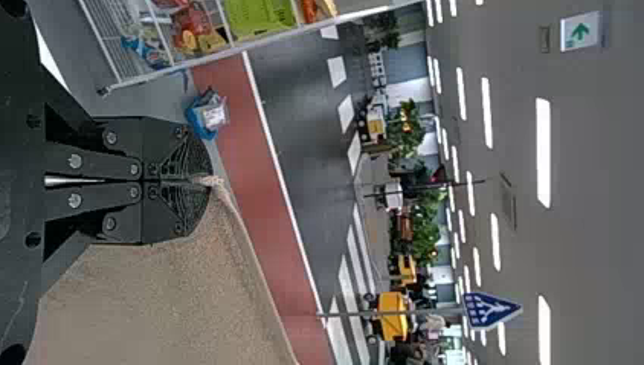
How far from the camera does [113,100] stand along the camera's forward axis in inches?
58.15

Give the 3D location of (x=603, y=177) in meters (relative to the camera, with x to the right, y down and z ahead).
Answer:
(2.344, -0.039, 2.720)

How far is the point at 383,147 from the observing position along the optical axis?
29.335 ft

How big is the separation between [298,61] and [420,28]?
9468 mm

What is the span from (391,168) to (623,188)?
7701mm

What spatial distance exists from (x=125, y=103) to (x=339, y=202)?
13.651 feet

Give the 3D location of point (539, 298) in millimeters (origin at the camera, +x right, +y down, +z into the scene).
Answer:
(3102, 1655, 4677)

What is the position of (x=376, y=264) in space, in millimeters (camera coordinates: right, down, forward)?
(1289, 1958, 7871)

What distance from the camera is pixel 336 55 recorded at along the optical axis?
7.313 meters

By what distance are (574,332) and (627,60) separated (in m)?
3.034

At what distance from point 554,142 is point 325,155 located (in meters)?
2.915

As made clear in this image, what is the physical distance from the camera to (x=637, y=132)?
7.353ft

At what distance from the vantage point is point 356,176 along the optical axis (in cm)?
729.0

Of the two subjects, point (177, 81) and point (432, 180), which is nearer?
point (177, 81)

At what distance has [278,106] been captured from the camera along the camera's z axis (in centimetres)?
347.0

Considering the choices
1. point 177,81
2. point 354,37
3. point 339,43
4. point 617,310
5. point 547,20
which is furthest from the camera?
point 354,37

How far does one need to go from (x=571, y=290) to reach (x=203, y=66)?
14.265 ft

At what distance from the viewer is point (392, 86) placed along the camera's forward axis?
1205.0cm

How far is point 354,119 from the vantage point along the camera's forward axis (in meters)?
8.316

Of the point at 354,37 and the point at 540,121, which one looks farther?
the point at 354,37

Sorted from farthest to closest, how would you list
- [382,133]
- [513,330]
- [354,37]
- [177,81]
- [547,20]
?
[354,37], [382,133], [513,330], [547,20], [177,81]

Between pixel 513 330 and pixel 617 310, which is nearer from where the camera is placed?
pixel 617 310

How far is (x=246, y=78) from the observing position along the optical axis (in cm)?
281.8
